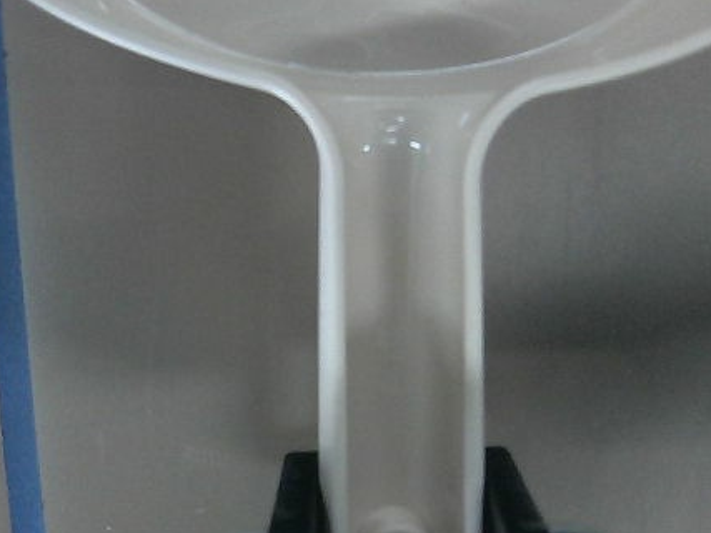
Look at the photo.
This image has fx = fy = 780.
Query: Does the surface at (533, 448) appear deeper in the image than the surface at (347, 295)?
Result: Yes.
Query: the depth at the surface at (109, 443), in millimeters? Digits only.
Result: 227
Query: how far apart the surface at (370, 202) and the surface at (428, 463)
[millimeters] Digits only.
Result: 51
